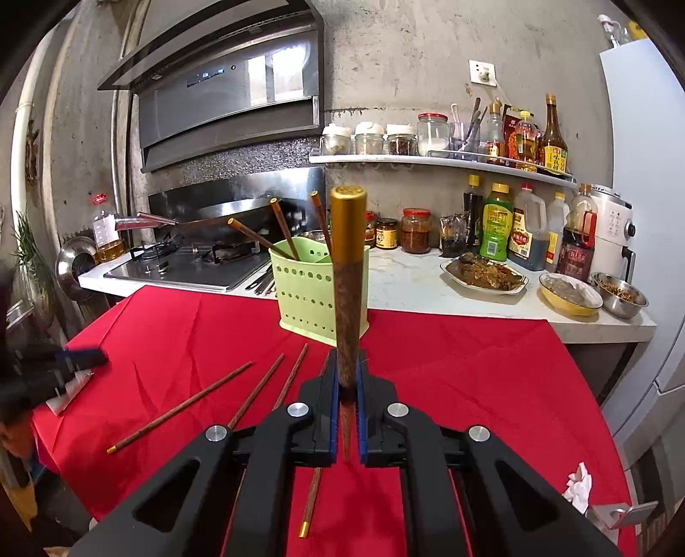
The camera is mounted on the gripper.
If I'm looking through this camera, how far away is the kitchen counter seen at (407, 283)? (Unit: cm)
59.0cm.

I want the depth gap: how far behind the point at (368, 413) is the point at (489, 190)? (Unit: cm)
60.4cm.

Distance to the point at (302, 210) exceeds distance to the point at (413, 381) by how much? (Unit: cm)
56.0cm.

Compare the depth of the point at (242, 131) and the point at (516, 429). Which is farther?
The point at (242, 131).

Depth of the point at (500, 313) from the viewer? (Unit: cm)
45.3cm.

